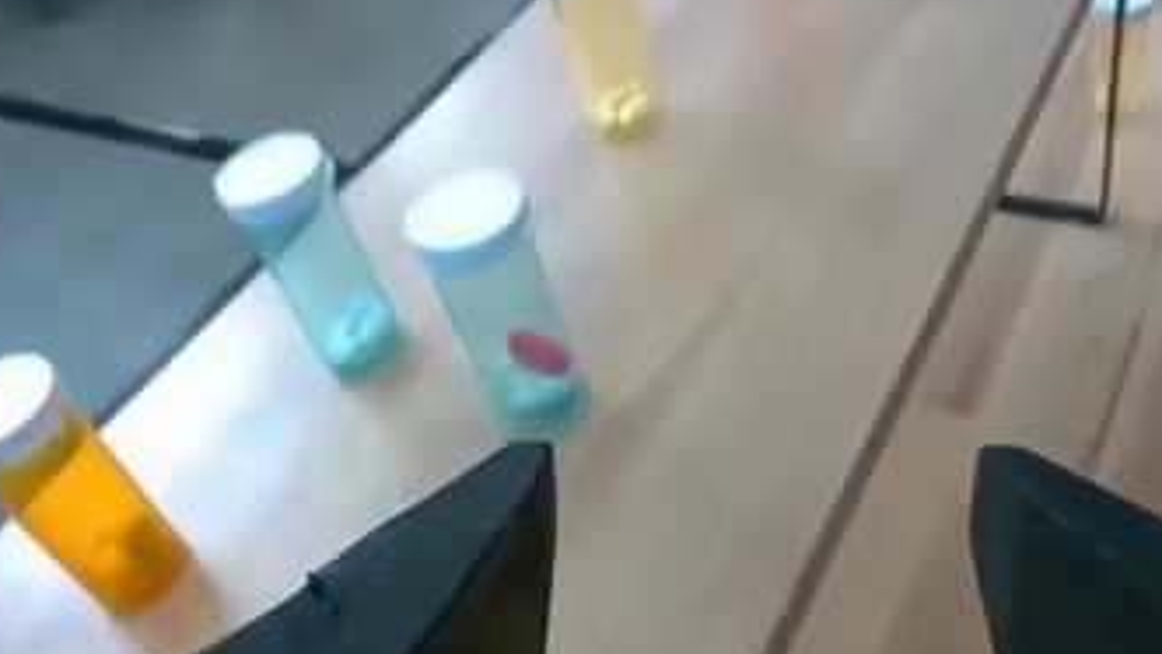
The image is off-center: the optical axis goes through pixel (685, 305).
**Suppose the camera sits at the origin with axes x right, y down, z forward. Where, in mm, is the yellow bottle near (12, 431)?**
(-130, 25, 218)

